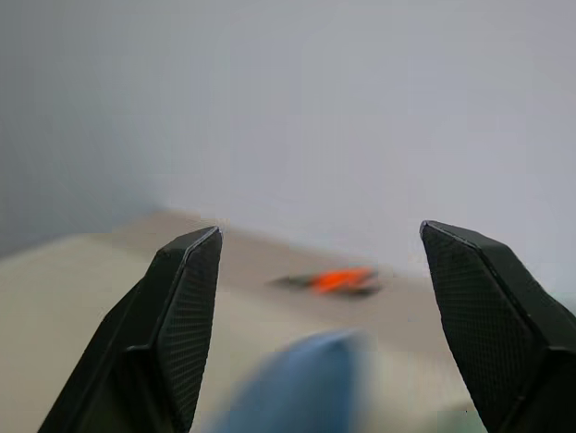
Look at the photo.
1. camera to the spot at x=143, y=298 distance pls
6.4cm.
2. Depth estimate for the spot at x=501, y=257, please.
7.2cm.
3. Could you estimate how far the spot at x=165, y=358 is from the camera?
6.0cm.
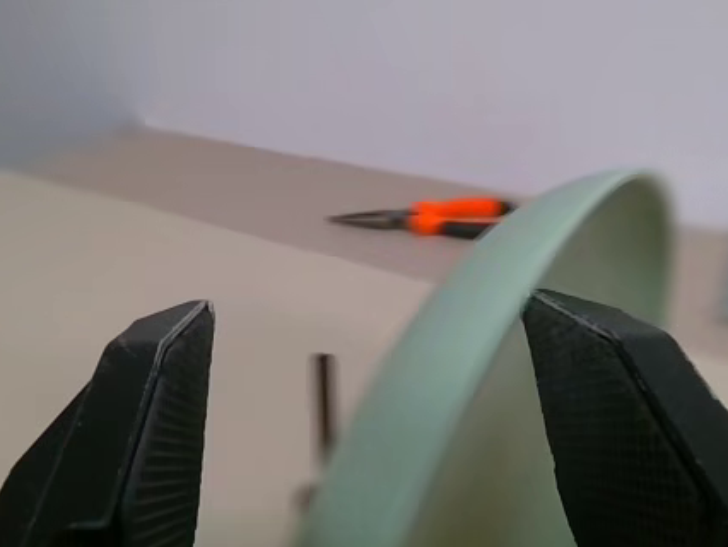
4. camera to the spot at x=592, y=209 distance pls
11.7cm.
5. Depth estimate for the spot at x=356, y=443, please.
9.2cm.
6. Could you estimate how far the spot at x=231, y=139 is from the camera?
79.1cm.
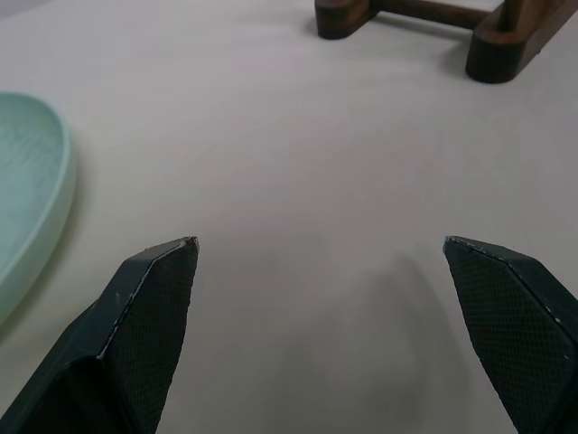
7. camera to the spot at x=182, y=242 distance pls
9.3cm.
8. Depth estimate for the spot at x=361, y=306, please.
10.7cm.
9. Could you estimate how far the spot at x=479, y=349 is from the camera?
8.4cm.
